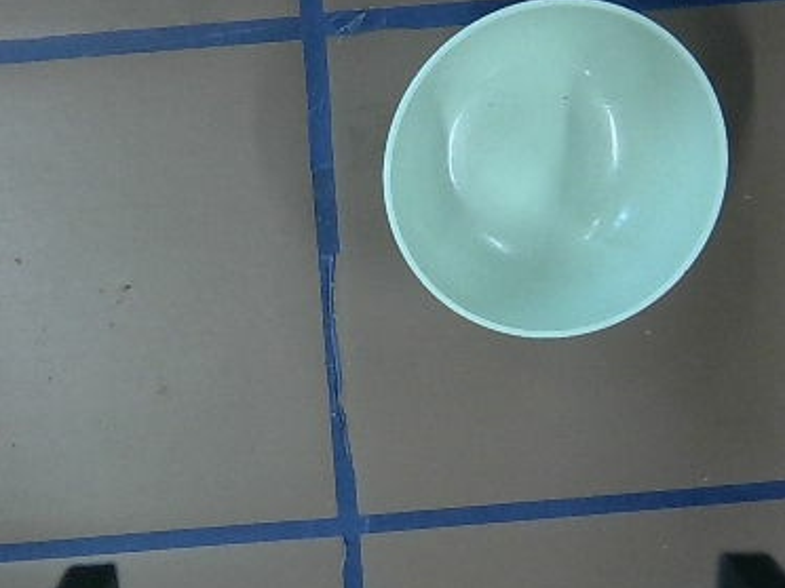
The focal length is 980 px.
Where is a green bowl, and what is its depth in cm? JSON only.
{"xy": [558, 159], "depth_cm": 43.9}
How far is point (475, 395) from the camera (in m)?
0.47
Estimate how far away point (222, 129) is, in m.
0.43
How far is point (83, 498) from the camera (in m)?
0.48
